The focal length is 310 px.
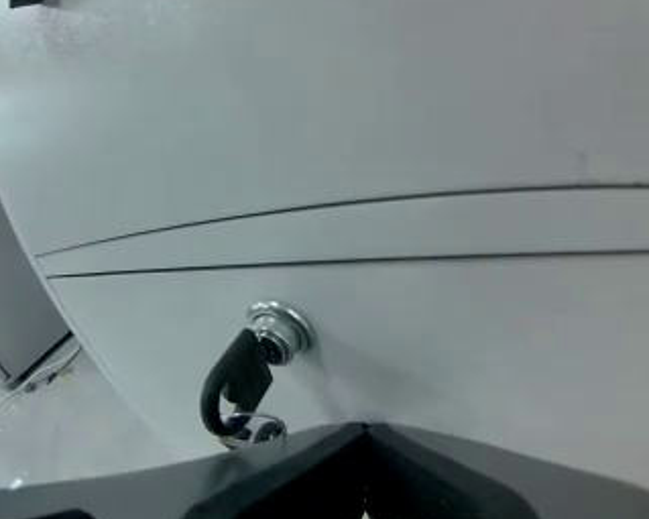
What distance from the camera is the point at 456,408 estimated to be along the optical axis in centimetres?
9.7

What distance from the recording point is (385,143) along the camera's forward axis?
0.263 ft

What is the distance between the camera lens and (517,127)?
0.208ft

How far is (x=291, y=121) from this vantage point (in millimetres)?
89

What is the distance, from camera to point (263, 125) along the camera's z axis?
94 millimetres

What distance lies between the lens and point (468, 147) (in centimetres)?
7.1

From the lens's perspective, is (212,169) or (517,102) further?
(212,169)

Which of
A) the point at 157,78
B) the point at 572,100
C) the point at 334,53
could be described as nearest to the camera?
the point at 572,100

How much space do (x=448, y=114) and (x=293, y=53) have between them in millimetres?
47

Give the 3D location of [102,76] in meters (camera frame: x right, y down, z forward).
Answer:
(-0.100, -0.082, 0.115)

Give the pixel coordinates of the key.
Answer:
(241, 373)

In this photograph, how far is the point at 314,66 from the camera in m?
0.08

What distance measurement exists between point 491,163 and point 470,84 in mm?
20

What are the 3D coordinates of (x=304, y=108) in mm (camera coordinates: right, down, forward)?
(-7, -44, 86)

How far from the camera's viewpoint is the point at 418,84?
0.07 m

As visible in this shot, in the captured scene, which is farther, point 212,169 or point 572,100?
point 212,169

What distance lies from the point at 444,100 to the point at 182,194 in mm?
97
